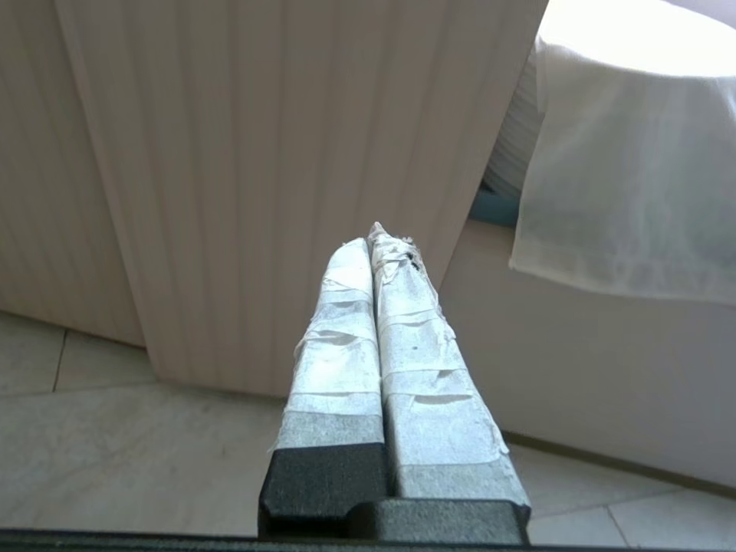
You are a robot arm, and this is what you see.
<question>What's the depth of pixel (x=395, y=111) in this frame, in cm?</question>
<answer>Maybe 48.9 cm.</answer>
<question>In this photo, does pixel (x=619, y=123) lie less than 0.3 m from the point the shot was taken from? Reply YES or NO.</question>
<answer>NO</answer>
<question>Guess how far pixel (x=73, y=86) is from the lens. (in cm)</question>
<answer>I'd estimate 52.3 cm.</answer>
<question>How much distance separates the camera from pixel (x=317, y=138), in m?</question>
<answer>It's about 0.521 m away.</answer>
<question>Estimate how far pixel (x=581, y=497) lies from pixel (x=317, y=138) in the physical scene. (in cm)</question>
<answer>roughly 73.9 cm</answer>
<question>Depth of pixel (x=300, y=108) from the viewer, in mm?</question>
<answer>500 mm or so.</answer>
